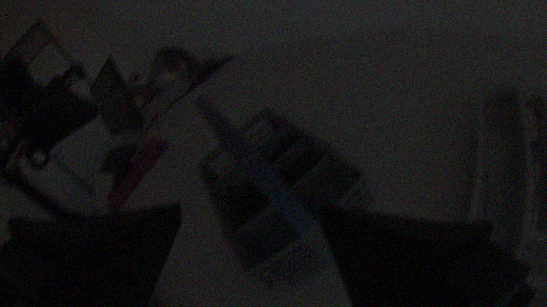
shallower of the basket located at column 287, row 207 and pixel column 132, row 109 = basket located at column 287, row 207
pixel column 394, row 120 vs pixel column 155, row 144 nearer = pixel column 394, row 120
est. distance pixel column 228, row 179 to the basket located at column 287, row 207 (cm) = 17.2
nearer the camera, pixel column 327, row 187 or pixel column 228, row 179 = pixel column 327, row 187
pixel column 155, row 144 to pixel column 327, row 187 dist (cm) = 81.8
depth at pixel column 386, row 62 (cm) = 48.7
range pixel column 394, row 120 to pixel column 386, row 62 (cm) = 20.4
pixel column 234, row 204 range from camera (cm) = 34.8
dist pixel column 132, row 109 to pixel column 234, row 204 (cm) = 86.7
